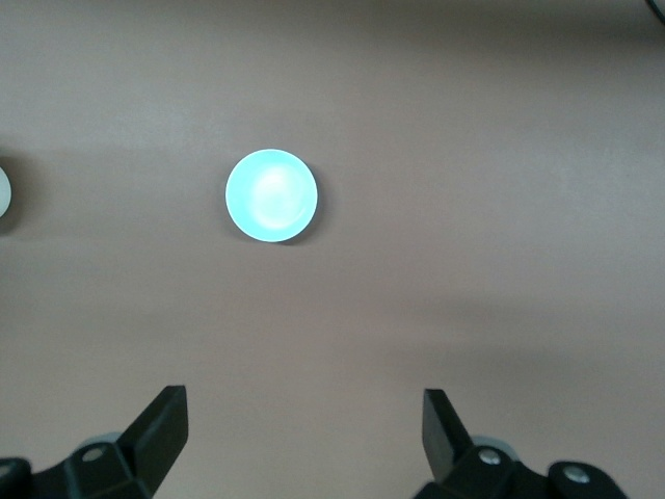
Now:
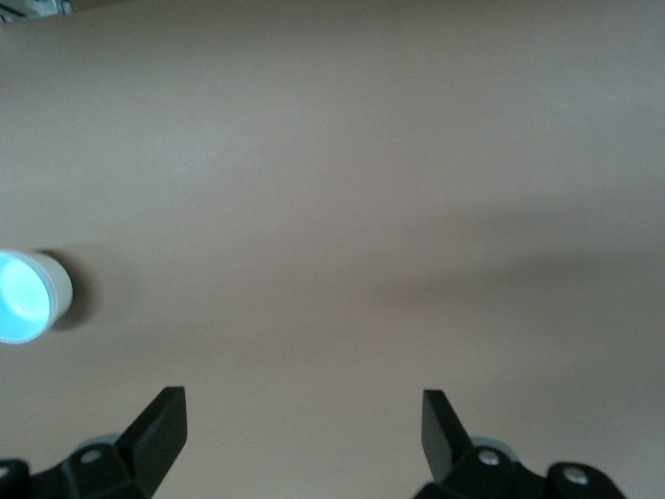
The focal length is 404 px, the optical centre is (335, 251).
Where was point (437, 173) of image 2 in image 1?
[379, 183]
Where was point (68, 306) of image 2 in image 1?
[0, 215]
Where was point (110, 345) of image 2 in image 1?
[31, 265]
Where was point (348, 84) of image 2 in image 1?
[322, 86]
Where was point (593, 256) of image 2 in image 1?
[492, 290]
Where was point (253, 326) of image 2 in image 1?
[178, 280]
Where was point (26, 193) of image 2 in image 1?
out of view
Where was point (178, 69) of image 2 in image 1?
[176, 28]
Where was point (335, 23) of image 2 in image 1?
[324, 32]
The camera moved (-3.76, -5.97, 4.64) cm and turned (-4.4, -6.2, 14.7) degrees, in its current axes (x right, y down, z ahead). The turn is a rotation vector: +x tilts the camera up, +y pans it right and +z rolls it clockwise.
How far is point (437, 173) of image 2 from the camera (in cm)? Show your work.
In image 1: (379, 183)
Lens distortion: small
Corrected for the turn = (379, 183) rotated by (4.4, 6.2, -14.7) degrees = (401, 135)
Shift in y = 135 - 173 = -38 px
Pixels from centre = 135 - 251 = -116 px
Depth = (focal length * move down - pixels from centre * move ahead) / shift = (404 * (-5.97) - (-116) * 4.64) / (-38) = (-2411.88 - (-538.24)) / (-38) = -1873.64 / (-38) = 49.3 cm
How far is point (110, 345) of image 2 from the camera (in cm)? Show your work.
In image 1: (31, 265)
Lens distortion: small
Corrected for the turn = (31, 265) rotated by (4.4, 6.2, -14.7) degrees = (104, 300)
Shift in y = 300 - 345 = -45 px
Pixels from centre = 300 - 251 = 49 px
Depth = (focal length * move down - pixels from centre * move ahead) / shift = (404 * (-5.97) - 49 * 4.64) / (-45) = (-2411.88 - 227.36) / (-45) = -2639.24 / (-45) = 58.6 cm
